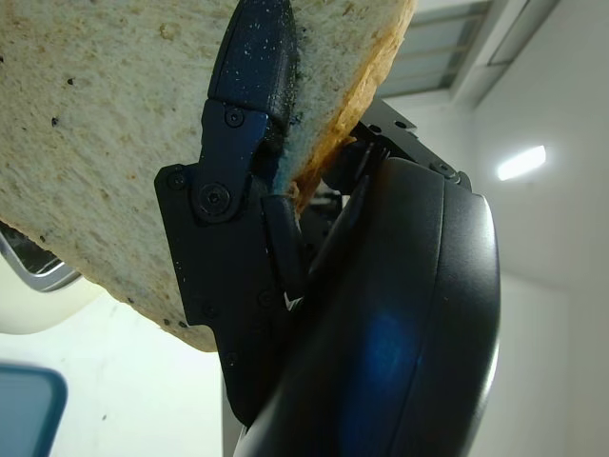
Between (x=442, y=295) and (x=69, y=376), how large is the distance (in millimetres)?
396

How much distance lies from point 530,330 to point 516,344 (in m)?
0.202

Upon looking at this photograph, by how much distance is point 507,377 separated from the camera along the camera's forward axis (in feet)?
9.423

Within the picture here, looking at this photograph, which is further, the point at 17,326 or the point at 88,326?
the point at 88,326

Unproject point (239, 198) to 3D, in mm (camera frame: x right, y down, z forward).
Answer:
(-14, -7, 75)

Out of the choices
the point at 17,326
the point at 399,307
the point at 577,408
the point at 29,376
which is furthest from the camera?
the point at 577,408

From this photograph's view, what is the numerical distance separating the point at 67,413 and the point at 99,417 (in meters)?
0.047

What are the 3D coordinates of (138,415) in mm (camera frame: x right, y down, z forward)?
(-214, 265, 390)

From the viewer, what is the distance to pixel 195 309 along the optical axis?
0.078 meters

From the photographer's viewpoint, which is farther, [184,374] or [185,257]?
[184,374]

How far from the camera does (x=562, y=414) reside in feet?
8.552

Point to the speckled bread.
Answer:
[95,132]

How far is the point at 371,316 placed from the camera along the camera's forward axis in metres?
0.060

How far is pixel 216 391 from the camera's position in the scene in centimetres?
58.5

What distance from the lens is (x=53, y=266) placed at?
0.143 meters

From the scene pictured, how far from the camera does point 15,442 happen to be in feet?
0.785

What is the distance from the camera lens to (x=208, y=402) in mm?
555
